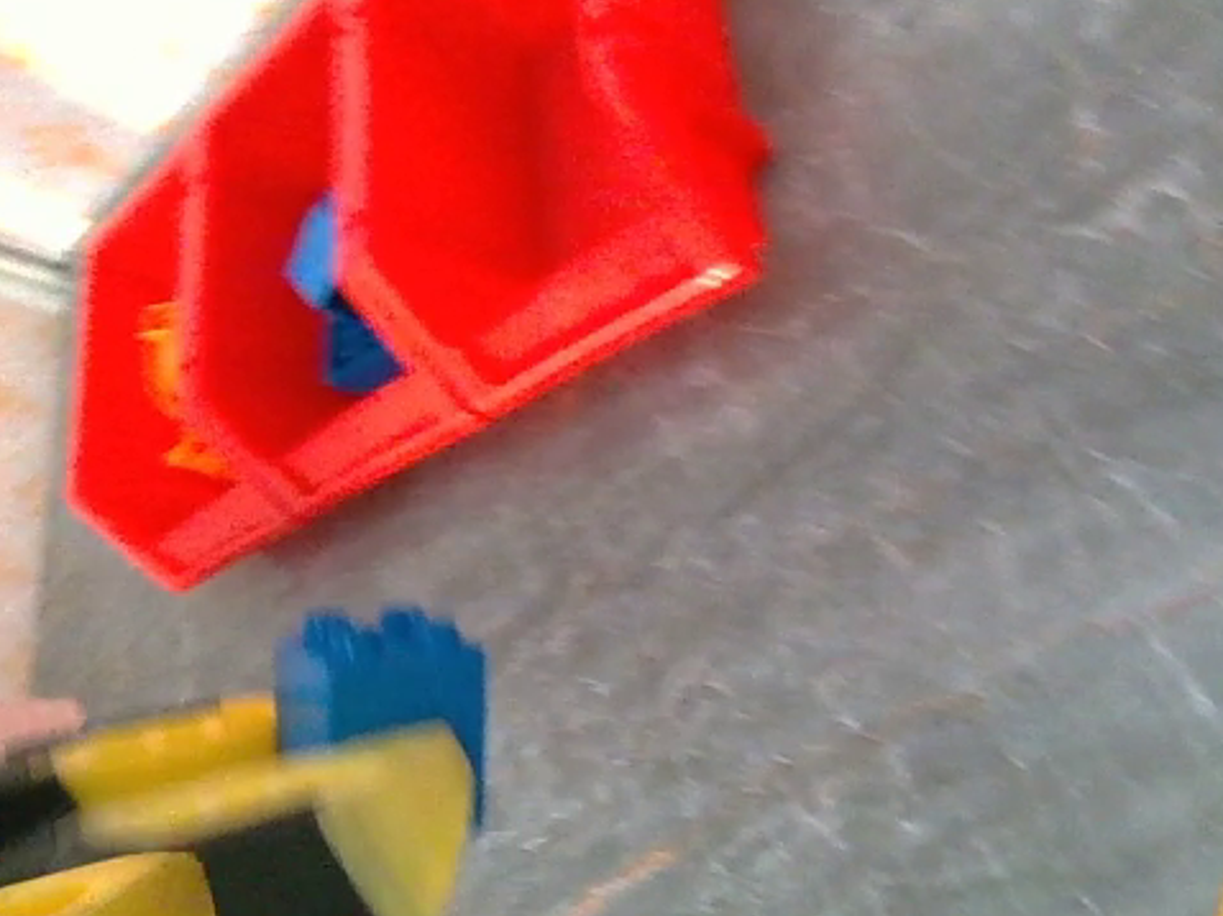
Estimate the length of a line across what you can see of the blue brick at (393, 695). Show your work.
True size: about 4.4 cm
Endpoints: (276, 651), (484, 730)
Size in the image = sqrt((484 - 276)^2 + (730 - 651)^2) = 222 px
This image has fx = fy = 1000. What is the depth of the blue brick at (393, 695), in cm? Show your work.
Depth = focal length * true size / size in the image = 1000 * 4.4 / 222 = 19.8 cm
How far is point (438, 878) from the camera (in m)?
0.18
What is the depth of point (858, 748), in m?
0.27
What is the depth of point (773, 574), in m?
0.30
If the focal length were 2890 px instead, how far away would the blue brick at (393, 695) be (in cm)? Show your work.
Depth = focal length * true size / size in the image = 2890 * 4.4 / 222 = 57.3 cm
